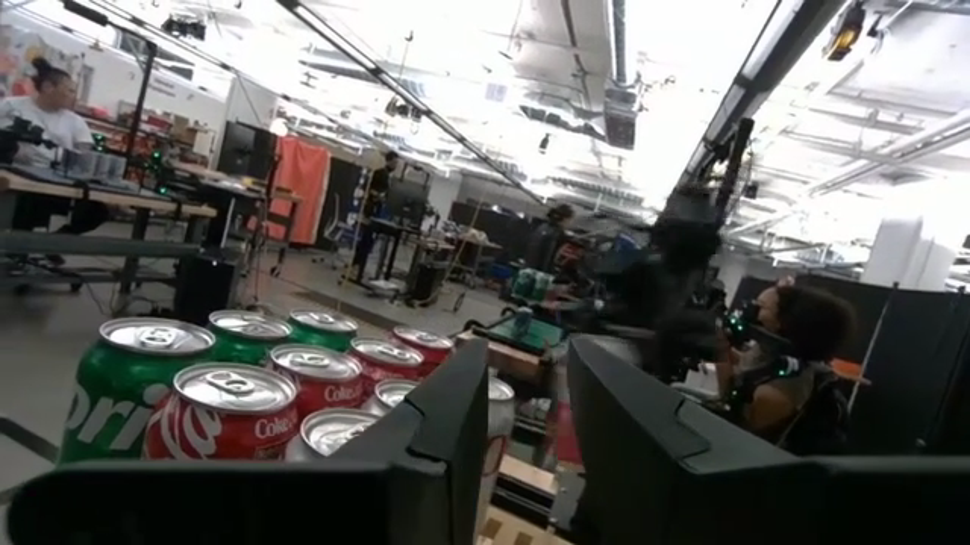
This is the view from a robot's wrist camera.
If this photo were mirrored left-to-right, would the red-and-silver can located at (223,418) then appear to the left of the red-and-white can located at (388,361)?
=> no
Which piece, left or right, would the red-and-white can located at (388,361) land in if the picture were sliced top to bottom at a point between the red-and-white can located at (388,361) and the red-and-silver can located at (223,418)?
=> right
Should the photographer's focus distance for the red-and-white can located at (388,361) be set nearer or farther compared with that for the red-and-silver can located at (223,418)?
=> farther
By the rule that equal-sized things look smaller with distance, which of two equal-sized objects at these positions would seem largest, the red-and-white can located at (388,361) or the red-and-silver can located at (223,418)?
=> the red-and-silver can
